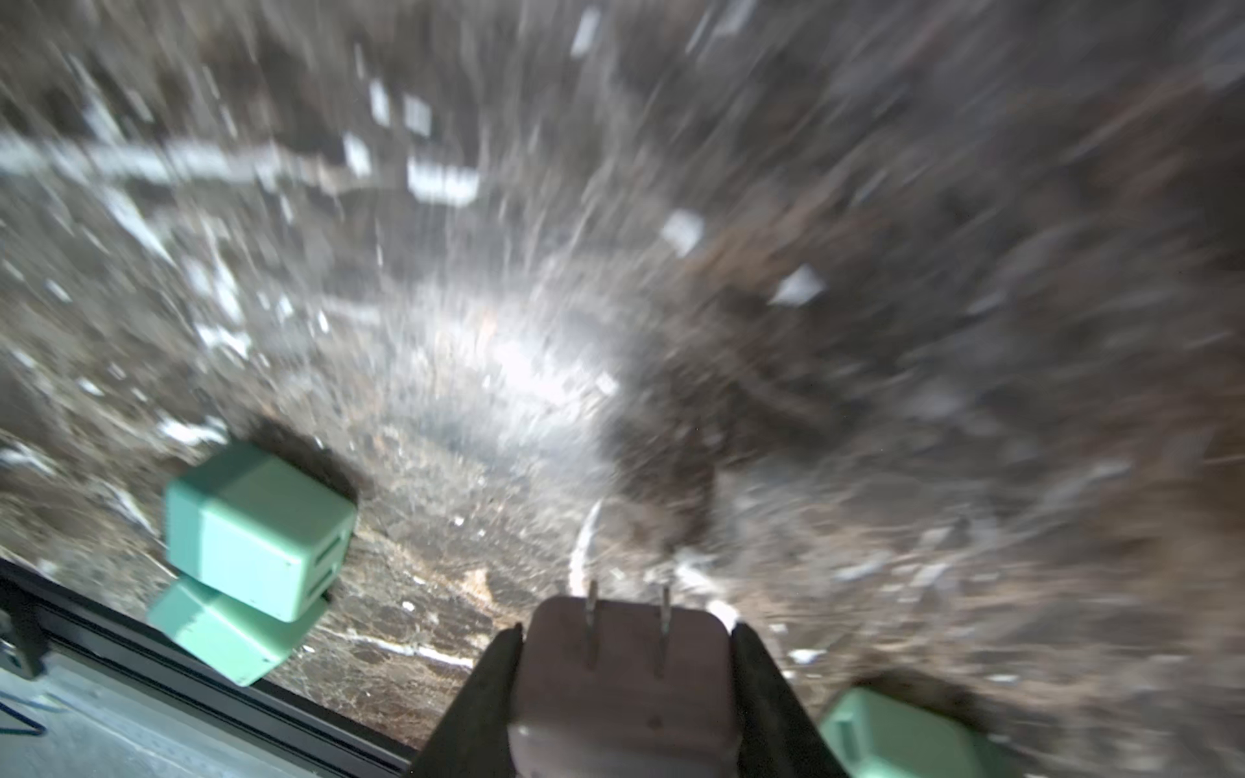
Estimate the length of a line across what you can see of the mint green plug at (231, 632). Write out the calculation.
True size ≈ 5.5 cm
Edge pixels: (148, 619), (300, 644)
Apparent size = √((300 - 148)² + (644 - 619)²) = 154 px
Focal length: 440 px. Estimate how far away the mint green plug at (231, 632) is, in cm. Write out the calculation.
Distance = focal length × true size / apparent size = 440 × 5.5 / 154 = 15.7 cm
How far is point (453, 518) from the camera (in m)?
0.148
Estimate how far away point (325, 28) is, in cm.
9.6
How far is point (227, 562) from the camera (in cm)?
13.6
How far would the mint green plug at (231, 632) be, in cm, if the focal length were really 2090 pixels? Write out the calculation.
Distance = focal length × true size / apparent size = 2090 × 5.5 / 154 = 74.6 cm
